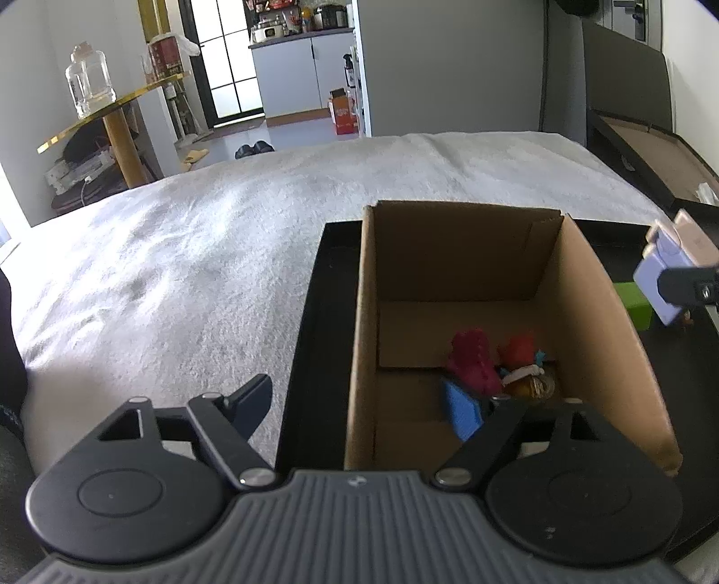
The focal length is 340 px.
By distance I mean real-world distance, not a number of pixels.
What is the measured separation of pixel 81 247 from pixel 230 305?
442 mm

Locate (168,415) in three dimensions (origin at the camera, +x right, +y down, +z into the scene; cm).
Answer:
(-5.3, 3.4, 8.1)

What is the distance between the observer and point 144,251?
15.81 inches

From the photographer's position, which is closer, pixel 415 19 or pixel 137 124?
pixel 415 19

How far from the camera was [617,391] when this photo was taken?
0.410 ft

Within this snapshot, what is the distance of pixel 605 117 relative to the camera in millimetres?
505

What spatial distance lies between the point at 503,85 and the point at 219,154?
70.39 inches

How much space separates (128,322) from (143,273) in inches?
3.52

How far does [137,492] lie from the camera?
46mm

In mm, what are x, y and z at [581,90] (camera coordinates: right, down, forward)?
(927, -843, 921)

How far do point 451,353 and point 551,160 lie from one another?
459 millimetres

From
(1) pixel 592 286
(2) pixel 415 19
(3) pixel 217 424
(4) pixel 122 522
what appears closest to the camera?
(4) pixel 122 522

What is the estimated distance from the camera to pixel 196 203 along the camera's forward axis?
0.49 metres

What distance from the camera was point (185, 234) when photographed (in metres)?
0.42

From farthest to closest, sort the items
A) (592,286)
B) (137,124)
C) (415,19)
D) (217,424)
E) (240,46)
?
(240,46)
(137,124)
(415,19)
(592,286)
(217,424)

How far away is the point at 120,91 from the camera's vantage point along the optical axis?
102.8 centimetres

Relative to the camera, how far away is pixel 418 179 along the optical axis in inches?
17.64

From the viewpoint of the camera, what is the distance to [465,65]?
3.666 feet

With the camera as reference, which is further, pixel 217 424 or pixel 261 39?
pixel 261 39

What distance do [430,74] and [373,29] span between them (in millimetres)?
310

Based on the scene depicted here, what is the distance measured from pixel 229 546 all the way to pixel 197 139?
10.034ft

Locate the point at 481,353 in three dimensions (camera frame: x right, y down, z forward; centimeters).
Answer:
(7.5, 3.3, 18.4)
